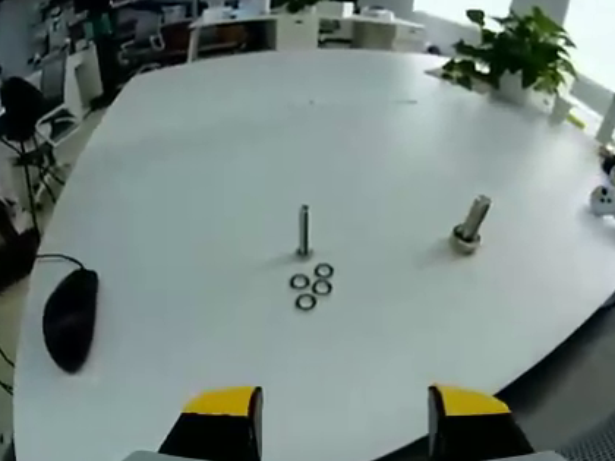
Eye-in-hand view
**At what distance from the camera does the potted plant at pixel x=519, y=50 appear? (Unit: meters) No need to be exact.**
0.64 m

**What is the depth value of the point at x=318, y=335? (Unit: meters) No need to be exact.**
0.25 m

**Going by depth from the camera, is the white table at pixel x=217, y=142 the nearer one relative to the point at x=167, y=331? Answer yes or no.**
no

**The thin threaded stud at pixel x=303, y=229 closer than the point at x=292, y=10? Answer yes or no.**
yes

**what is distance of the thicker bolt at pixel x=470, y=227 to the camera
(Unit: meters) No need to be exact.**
0.30 m

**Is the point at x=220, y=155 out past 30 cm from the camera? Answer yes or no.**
yes

